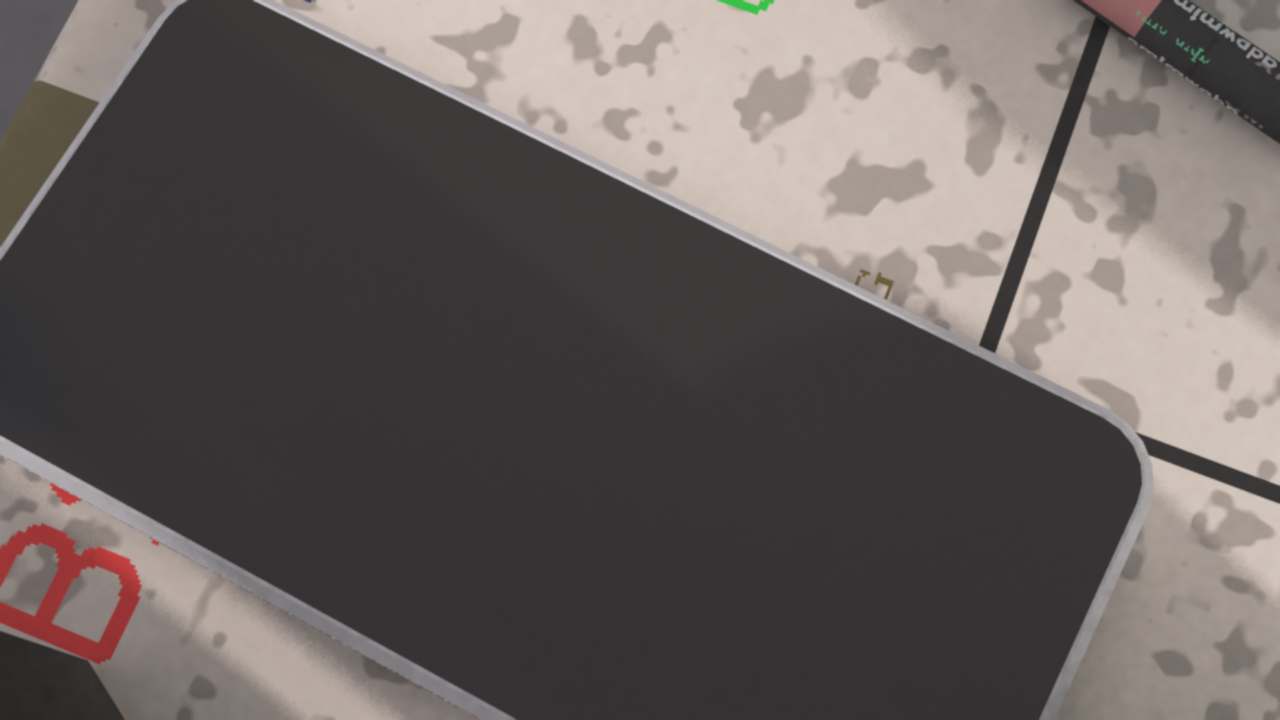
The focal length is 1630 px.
Give me the range from the camera to the surface at (263, 69).

Somewhere near 22.8 cm.

Estimate depth: the surface at (493, 442).

21.2 cm from the camera.

Depth estimate for the surface at (510, 541), please.

Estimated at 20.8 cm.

Estimate the distance that separates the surface at (901, 673) and the surface at (510, 541).

roughly 5.2 cm

What depth does the camera see the surface at (901, 673) at?

The camera is 20.3 cm from the surface at (901, 673).

Estimate depth: the surface at (896, 391).

It's 21.3 cm away.

